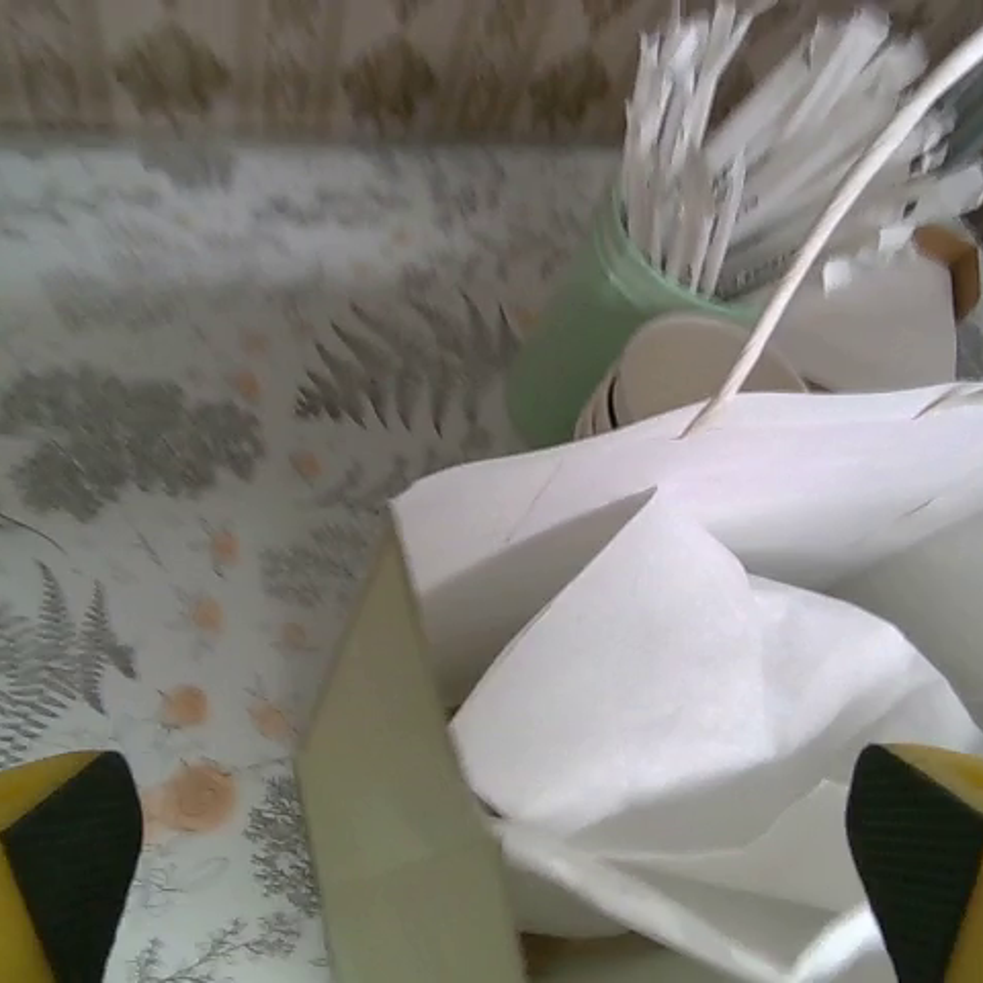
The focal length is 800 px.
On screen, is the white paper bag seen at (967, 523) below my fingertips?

no

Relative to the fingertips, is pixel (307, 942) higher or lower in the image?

lower

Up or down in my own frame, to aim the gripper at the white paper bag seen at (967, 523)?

down

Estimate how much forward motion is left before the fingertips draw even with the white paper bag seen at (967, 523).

5.8 in

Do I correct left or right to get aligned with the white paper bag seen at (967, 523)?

right

